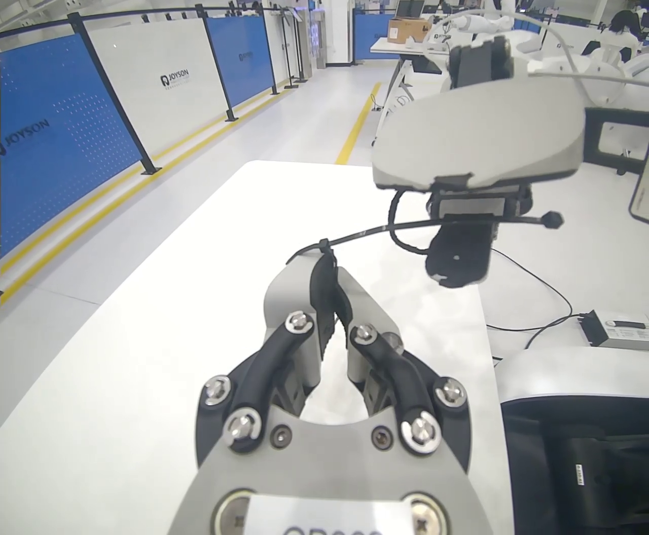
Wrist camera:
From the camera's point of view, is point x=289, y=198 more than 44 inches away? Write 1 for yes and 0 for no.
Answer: 0
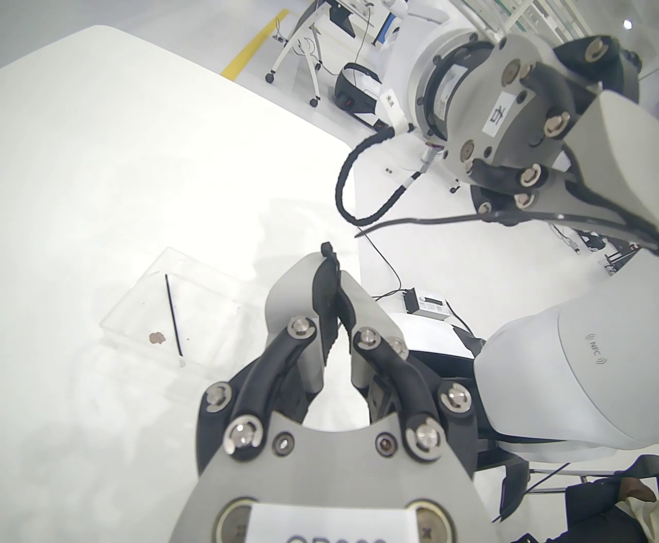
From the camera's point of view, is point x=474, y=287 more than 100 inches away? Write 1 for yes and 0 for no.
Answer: 0
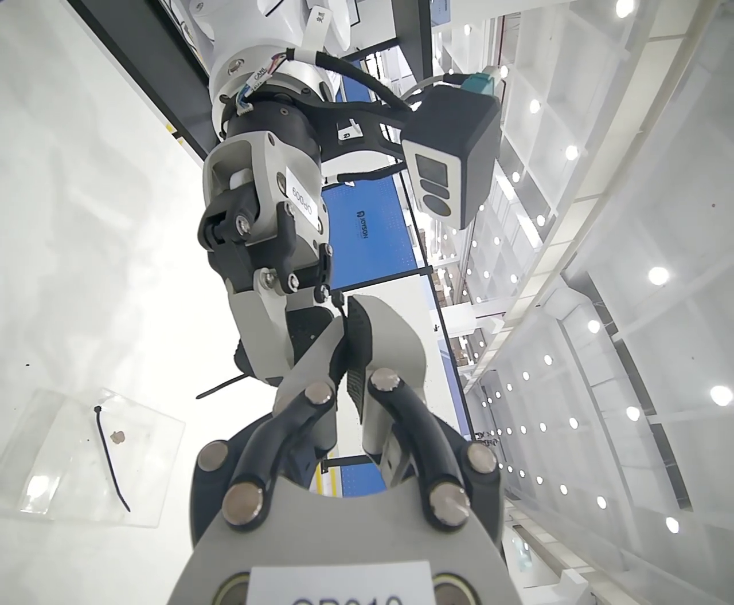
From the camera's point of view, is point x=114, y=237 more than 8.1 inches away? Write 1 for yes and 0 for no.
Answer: 1
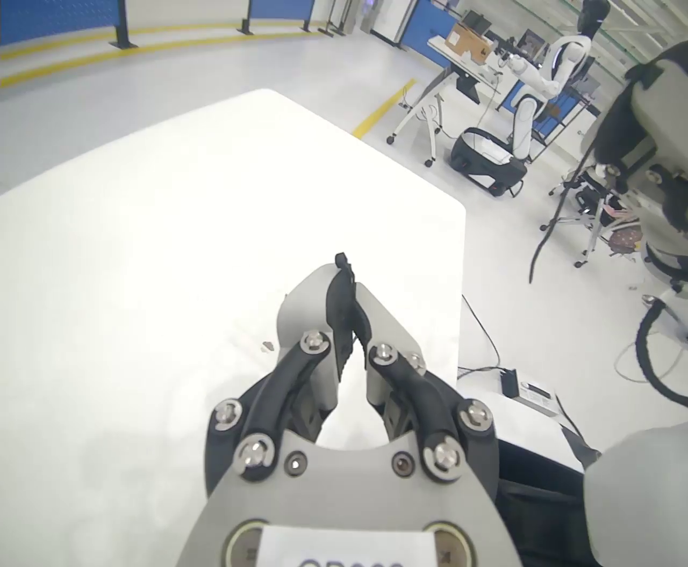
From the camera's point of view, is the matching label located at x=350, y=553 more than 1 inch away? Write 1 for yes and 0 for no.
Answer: 1
